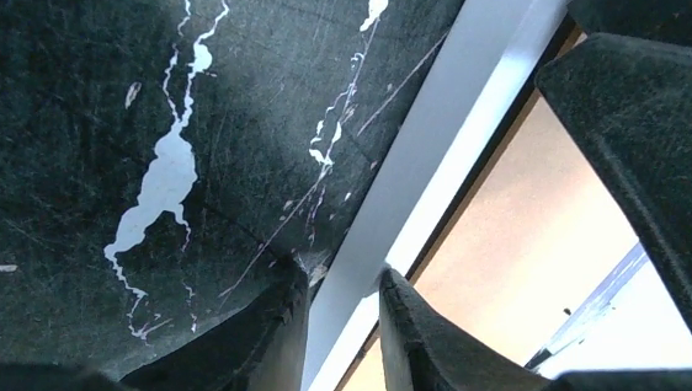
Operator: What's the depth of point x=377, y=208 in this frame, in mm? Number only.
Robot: 139
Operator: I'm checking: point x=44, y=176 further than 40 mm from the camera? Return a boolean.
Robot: true
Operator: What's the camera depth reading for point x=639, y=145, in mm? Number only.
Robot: 80
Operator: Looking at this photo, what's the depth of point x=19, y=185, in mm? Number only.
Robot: 79
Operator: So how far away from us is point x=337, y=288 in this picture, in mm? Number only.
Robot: 155
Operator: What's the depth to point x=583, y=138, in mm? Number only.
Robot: 84
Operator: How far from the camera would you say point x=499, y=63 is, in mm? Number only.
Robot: 111
